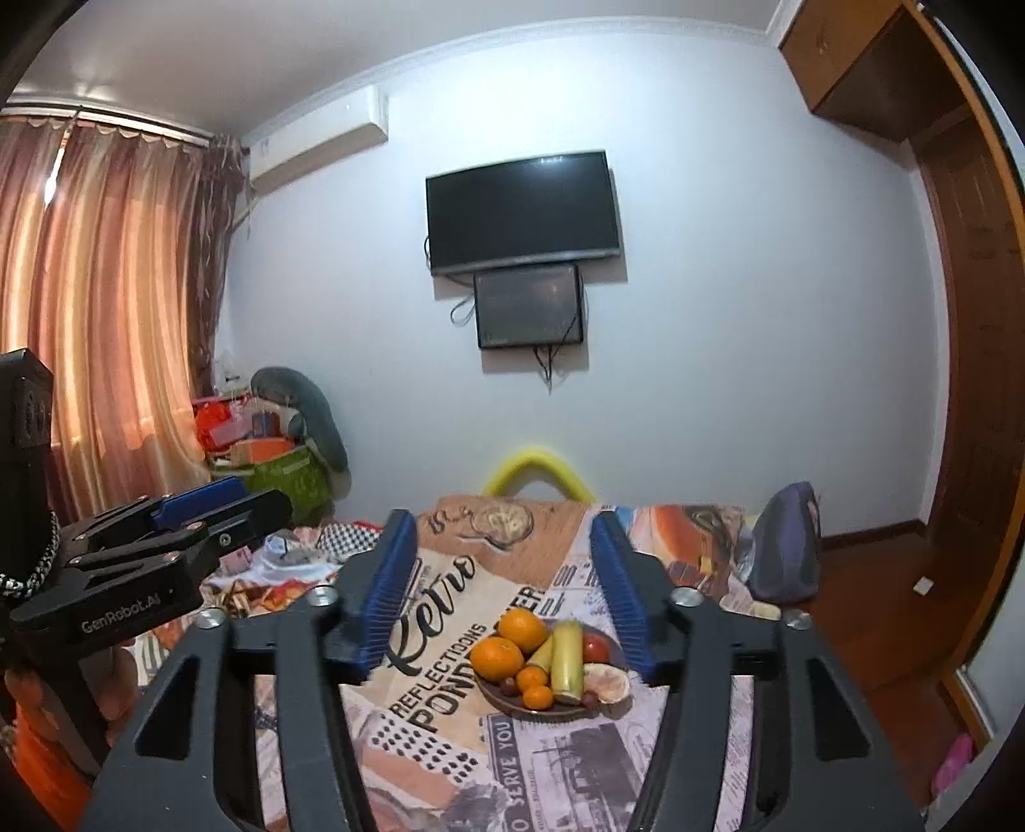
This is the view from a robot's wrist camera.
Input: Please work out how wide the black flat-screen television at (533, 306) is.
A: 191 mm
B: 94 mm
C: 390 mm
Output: C: 390 mm
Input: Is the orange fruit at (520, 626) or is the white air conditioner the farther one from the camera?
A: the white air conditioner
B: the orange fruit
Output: A: the white air conditioner
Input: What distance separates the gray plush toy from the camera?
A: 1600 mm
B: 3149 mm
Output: A: 1600 mm
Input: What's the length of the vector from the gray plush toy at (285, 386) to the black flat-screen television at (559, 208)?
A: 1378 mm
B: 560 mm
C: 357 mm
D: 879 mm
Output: A: 1378 mm
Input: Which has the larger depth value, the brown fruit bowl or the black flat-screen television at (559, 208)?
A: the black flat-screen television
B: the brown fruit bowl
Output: A: the black flat-screen television
